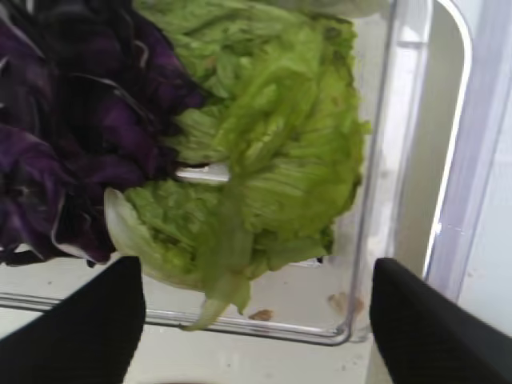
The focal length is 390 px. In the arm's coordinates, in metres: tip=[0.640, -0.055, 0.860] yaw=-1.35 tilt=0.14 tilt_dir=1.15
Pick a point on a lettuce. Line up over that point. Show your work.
Lettuce: at (264, 153)
Where the gripper would land: (269, 224)
Offset right in the picture: about -0.004 m
Offset up in the picture: about 0.029 m
Picture right, in the arm's axes = (cos(yaw), sin(yaw)) = (cos(-1.35), sin(-1.35)) = (0.219, -0.976)
Picture up, in the arm's axes = (-sin(yaw), cos(yaw)) = (0.976, 0.219)
Move = offset right * picture right + offset up * picture up = -0.004 * (0.219, -0.976) + 0.029 * (0.976, 0.219) = (0.027, 0.010) m
Goal = tip + move = (0.640, -0.055) + (0.027, 0.010) = (0.667, -0.045) m
Distance to move = sqrt(0.027^2 + 0.010^2) = 0.029 m
Already lined up (within 0.02 m)? 0.029 >= 0.02, so no
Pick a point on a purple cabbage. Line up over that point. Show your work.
Purple cabbage: at (73, 120)
Where the gripper would land: (269, 224)
Offset right in the picture: about -0.083 m
Offset up in the picture: about 0.041 m
Picture right, in the arm's axes = (cos(yaw), sin(yaw)) = (cos(-1.35), sin(-1.35)) = (0.219, -0.976)
Picture up, in the arm's axes = (-sin(yaw), cos(yaw)) = (0.976, 0.219)
Move = offset right * picture right + offset up * picture up = -0.083 * (0.219, -0.976) + 0.041 * (0.976, 0.219) = (0.022, 0.090) m
Goal = tip + move = (0.640, -0.055) + (0.022, 0.090) = (0.662, 0.035) m
Distance to move = sqrt(0.022^2 + 0.090^2) = 0.093 m
Already lined up (within 0.02 m)? 0.093 >= 0.02, so no
